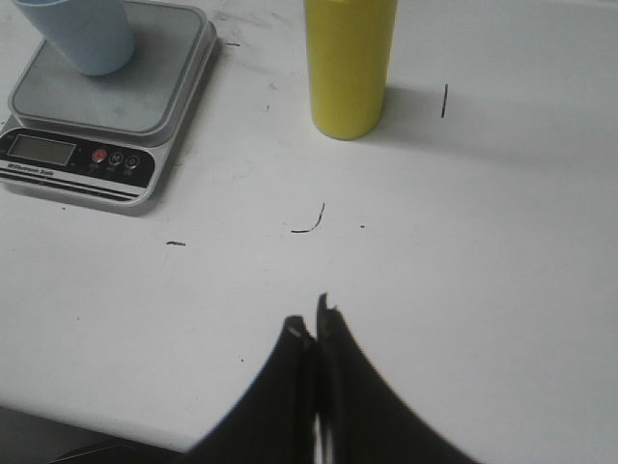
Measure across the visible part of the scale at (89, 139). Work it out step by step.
True size ≈ 14.8 cm
Edge pixels: (26, 68), (182, 127)
Apparent size = √((182 - 26)² + (127 - 68)²) = 167 px
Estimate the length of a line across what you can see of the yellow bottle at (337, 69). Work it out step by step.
True size ≈ 5.8 cm
Edge pixels: (309, 69), (386, 69)
Apparent size = 386 - 309 = 77 px
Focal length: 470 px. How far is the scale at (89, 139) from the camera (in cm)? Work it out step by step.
Distance from the camera = focal length × true size / apparent size = 470 × 14.8 / 167 = 41.7 cm
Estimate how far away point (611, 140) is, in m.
0.40
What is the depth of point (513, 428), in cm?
30.7
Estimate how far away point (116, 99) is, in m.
0.40
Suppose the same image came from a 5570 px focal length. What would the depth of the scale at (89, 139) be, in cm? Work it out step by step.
Distance from the camera = focal length × true size / apparent size = 5570 × 14.8 / 167 = 493.6 cm
